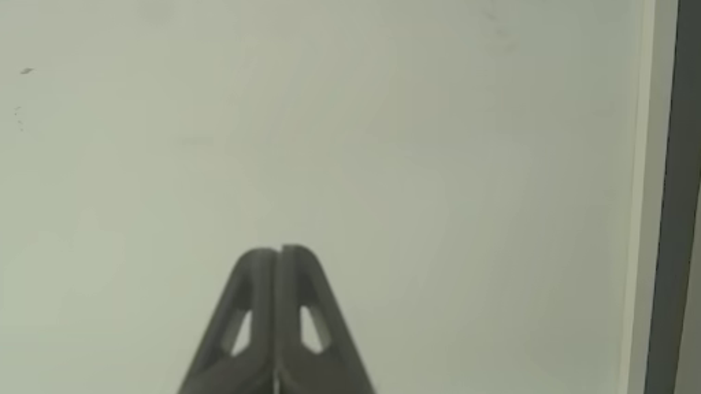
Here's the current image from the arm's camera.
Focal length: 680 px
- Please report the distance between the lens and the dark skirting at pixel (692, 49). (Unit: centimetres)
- about 58.0 centimetres
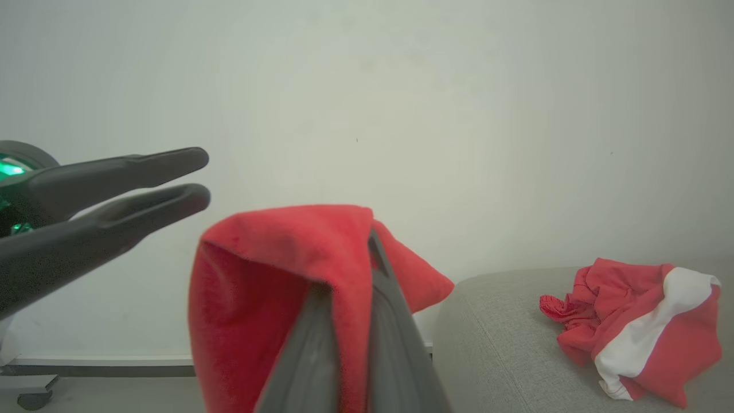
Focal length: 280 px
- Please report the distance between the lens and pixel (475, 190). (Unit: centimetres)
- about 59.1 centimetres
